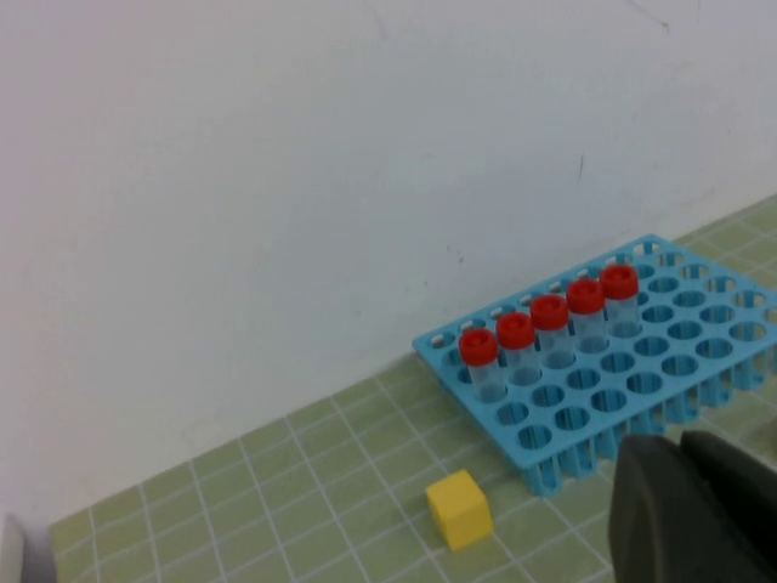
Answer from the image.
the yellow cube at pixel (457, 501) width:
4 centimeters
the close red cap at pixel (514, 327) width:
3 centimeters
